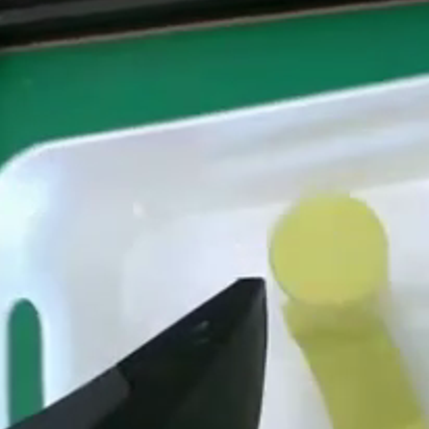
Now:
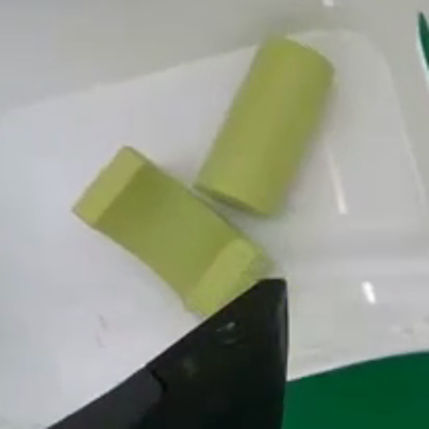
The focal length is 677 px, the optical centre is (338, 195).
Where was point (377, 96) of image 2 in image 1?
out of view
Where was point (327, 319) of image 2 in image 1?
out of view
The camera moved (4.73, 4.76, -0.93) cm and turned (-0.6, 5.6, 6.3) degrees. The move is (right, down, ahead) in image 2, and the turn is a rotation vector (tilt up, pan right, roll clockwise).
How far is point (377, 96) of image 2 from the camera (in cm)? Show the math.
In image 1: out of view, so can't triangulate
Depth ≈ 26.3 cm
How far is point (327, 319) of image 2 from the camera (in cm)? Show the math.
In image 1: out of view, so can't triangulate
Depth ≈ 24.7 cm
